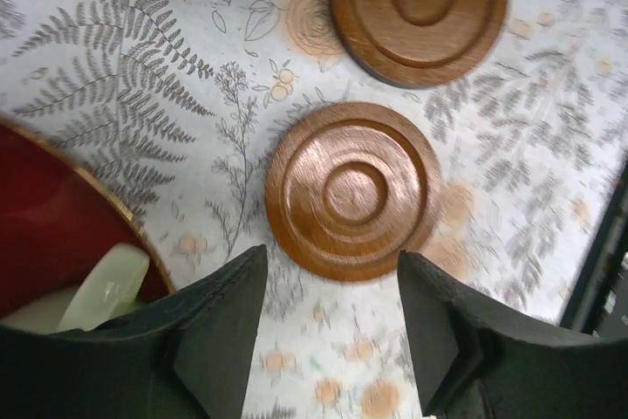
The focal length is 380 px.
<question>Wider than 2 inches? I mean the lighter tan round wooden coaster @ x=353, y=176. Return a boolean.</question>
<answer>True</answer>
